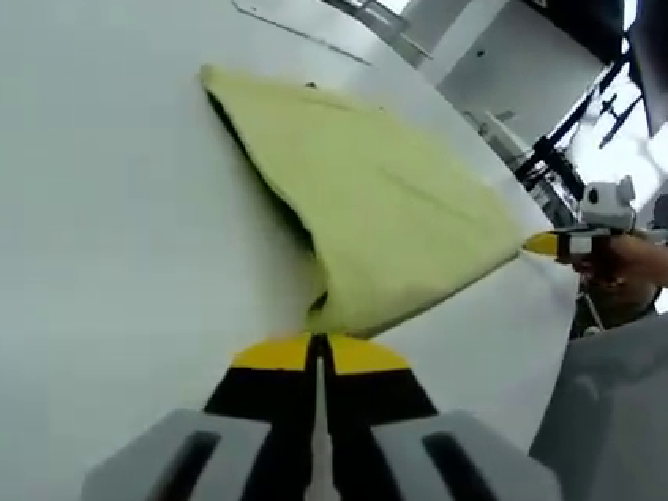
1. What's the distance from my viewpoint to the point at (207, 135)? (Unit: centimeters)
It's roughly 17.8 centimeters from the lens.
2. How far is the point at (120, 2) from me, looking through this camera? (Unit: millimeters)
It's roughly 205 millimeters from the lens.
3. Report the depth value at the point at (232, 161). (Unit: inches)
Somewhere near 7.0 inches.
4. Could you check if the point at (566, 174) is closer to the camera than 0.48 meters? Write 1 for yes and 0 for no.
0
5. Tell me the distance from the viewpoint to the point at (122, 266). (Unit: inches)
I'd estimate 4.2 inches.
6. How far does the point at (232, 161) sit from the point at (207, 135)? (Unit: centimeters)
Best guess: 2.4 centimeters.
